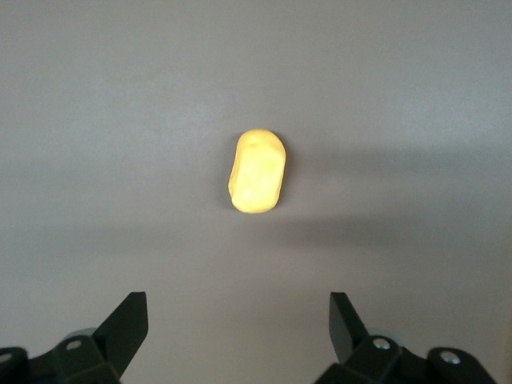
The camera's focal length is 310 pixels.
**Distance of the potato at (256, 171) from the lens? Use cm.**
about 31 cm

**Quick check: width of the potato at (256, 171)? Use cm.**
about 5 cm

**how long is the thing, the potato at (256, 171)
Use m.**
about 0.09 m

